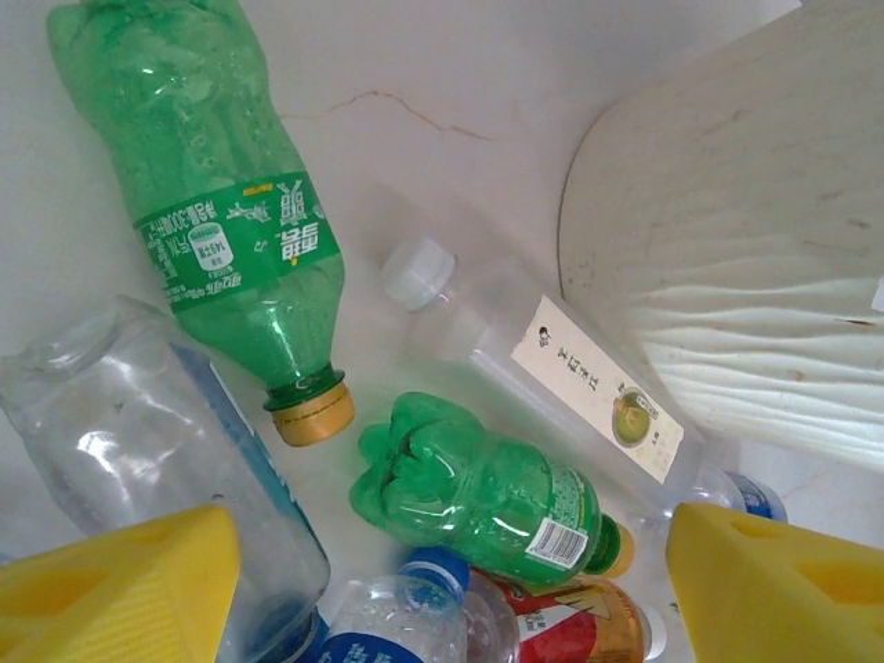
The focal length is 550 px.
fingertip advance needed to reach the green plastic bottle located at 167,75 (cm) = 11.1
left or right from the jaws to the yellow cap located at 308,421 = left
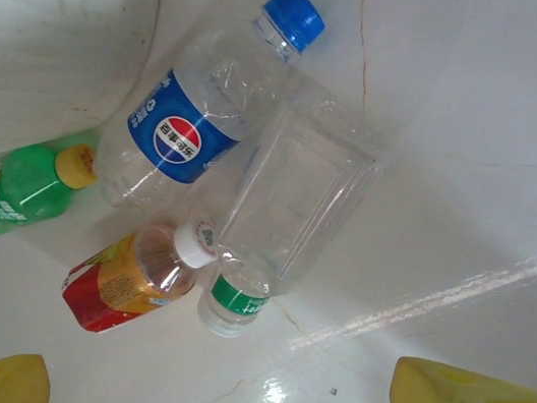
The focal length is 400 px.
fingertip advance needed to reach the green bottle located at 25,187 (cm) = 21.1
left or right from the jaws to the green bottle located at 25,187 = left
